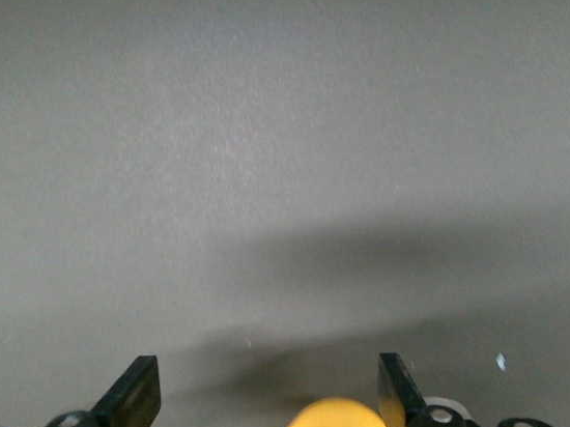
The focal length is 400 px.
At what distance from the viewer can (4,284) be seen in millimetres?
208

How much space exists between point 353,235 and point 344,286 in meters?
0.026

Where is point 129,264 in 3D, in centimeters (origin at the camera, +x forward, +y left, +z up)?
(20.4, 7.9, -2.6)

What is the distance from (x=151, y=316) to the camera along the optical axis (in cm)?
20.4

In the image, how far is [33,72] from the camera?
0.669ft

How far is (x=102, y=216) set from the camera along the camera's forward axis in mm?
204

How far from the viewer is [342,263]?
0.646 feet

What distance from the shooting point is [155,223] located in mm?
202

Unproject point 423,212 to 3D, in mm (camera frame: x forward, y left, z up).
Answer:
(194, -67, 0)

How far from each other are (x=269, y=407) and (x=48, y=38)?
21.5 centimetres

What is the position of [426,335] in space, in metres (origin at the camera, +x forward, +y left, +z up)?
(0.195, -0.071, -0.061)

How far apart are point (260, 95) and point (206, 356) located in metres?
0.133

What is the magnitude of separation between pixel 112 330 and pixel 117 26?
0.151m

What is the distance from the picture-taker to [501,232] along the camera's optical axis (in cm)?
19.2

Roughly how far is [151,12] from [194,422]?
0.677 feet

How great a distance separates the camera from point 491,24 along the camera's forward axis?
0.621 ft

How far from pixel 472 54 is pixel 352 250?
10.9 centimetres

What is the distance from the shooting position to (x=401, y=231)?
195 millimetres
